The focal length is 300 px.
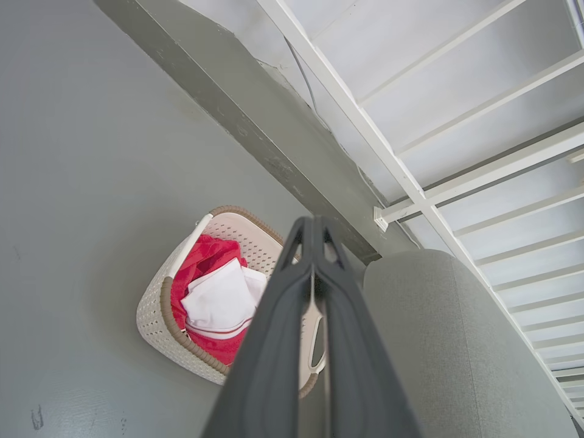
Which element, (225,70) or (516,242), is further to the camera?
(516,242)

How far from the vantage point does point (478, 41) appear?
809 millimetres

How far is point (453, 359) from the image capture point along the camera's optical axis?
19.86 inches

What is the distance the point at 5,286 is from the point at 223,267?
268 millimetres

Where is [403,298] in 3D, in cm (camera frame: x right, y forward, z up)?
(23.9, 63.5, -17.1)

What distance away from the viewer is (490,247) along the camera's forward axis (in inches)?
44.91

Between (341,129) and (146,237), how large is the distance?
765mm

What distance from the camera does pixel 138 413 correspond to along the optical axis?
40.5cm

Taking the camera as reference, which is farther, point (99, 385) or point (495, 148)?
point (495, 148)

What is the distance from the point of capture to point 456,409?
45.1cm

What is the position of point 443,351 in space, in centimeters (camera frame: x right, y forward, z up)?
(26.6, 51.8, -23.4)

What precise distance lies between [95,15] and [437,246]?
1381mm

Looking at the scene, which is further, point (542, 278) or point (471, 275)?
point (542, 278)

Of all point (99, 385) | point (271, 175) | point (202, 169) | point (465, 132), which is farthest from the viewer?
point (465, 132)

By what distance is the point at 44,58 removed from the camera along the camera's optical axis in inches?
18.80

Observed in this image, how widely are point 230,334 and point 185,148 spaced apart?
1.268 ft

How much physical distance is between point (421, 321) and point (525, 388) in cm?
23.3

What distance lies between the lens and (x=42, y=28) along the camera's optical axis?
0.492 m

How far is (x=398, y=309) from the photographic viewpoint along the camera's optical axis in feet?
2.044

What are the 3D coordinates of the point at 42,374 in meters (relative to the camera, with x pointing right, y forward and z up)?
(-0.296, 0.351, -0.185)

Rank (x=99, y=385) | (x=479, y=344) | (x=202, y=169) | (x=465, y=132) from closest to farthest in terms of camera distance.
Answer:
(x=99, y=385), (x=479, y=344), (x=202, y=169), (x=465, y=132)

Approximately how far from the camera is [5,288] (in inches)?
13.89

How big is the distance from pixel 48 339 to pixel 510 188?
1.319 metres
